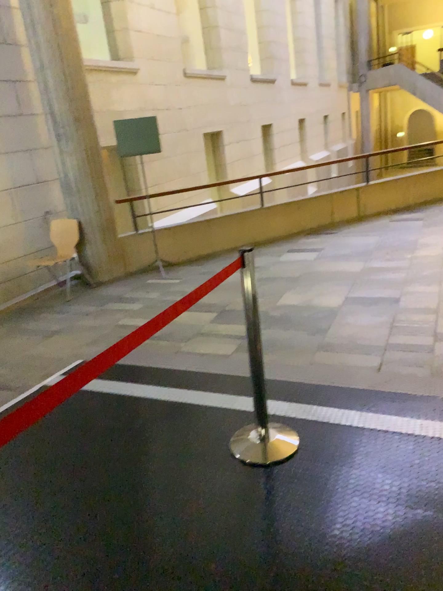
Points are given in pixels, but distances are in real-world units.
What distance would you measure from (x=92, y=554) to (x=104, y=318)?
2937mm

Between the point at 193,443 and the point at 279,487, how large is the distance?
568 mm

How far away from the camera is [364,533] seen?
1836 millimetres

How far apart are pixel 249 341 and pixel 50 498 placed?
115 centimetres

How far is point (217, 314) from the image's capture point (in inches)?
177

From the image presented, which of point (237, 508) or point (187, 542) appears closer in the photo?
point (187, 542)

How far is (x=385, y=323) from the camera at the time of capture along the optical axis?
382cm

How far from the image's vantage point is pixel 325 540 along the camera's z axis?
1.82 meters

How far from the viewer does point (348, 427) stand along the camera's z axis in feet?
8.36

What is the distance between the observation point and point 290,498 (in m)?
2.07

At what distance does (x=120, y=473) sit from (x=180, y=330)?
1.95 m

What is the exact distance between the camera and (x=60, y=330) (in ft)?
14.9

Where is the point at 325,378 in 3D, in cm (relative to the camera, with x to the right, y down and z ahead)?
(66, 57, 311)

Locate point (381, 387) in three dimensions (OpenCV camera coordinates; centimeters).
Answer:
(95, 58, 291)

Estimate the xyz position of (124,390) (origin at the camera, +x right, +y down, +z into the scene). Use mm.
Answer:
(-631, 665, 3230)

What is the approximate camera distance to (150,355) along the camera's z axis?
3.67 m

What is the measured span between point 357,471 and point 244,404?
890 mm

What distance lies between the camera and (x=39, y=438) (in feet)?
8.96

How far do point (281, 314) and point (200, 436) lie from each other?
1855mm
